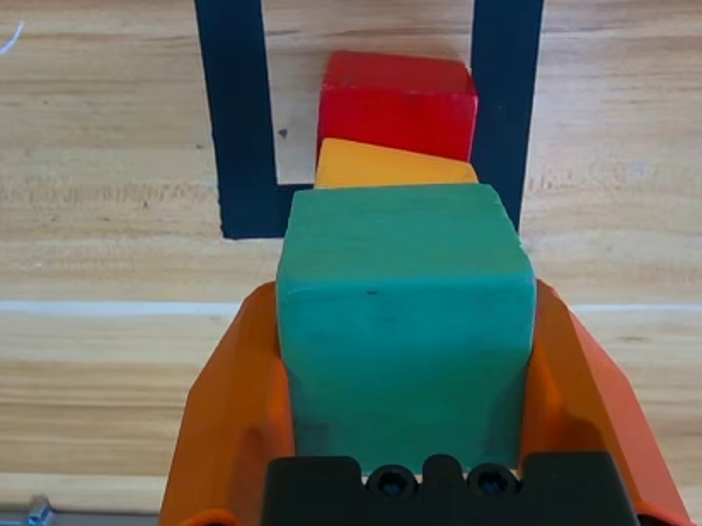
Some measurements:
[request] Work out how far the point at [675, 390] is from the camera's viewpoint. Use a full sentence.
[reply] The point at [675, 390] sits 25.8 cm from the camera.
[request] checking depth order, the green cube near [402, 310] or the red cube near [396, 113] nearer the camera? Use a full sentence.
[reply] Measured from the camera, the closer of the green cube near [402, 310] and the red cube near [396, 113] is the green cube.
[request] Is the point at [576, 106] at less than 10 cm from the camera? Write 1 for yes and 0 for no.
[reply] 0
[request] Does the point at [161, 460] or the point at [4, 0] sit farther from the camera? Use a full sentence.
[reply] When the point at [161, 460] and the point at [4, 0] are compared by camera distance, the farther is the point at [161, 460].
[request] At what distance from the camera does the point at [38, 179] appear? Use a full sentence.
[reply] Along the camera's viewing axis, the point at [38, 179] is 22.8 cm out.
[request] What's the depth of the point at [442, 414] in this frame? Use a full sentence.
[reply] The depth of the point at [442, 414] is 11.6 cm.
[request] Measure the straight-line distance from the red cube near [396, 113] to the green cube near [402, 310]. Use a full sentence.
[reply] The distance of the red cube near [396, 113] from the green cube near [402, 310] is about 7.5 cm.
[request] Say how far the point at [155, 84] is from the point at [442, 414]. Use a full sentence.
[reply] As the crow flies, the point at [155, 84] to the point at [442, 414] is 14.7 cm.
